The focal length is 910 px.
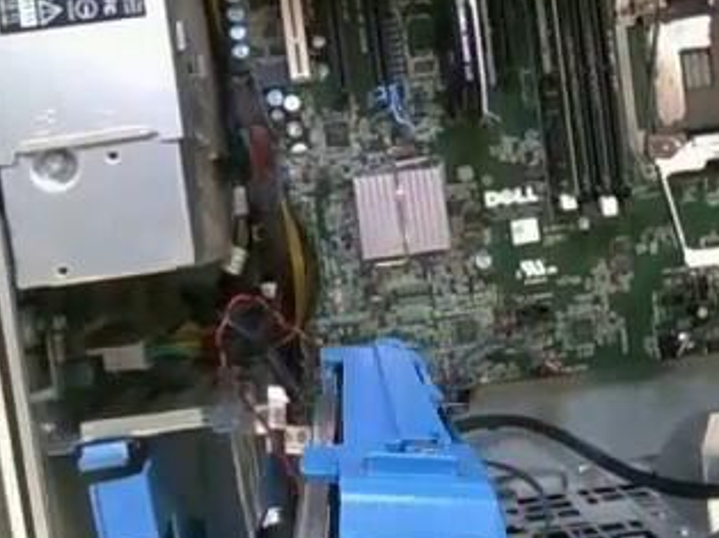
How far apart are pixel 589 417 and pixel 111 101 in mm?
301

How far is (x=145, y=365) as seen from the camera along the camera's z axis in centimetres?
37.5

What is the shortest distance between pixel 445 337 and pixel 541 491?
93 mm

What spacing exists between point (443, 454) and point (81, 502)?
0.817ft

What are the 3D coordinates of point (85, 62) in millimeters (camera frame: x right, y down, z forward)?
(-94, -70, 306)

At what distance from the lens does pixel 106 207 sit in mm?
308

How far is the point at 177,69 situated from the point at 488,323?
0.23m

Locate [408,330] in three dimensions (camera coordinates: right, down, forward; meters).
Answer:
(0.025, 0.032, 0.468)

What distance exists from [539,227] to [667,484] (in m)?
0.14

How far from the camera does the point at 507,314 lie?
470 mm

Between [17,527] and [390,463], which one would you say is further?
[17,527]

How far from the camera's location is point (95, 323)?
365 mm

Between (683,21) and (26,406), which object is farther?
(683,21)

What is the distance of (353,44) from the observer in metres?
0.46

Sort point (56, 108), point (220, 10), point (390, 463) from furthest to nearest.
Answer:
point (220, 10) → point (56, 108) → point (390, 463)

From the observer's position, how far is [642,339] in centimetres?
47.4

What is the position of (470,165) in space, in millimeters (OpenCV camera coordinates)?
(55, -52, 464)

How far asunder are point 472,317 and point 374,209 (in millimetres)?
75

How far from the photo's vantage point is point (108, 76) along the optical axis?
306 millimetres

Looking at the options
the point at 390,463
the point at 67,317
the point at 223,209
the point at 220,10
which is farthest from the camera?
the point at 220,10

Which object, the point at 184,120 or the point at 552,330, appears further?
the point at 552,330

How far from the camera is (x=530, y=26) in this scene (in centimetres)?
46.2

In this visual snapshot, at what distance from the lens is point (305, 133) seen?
459mm
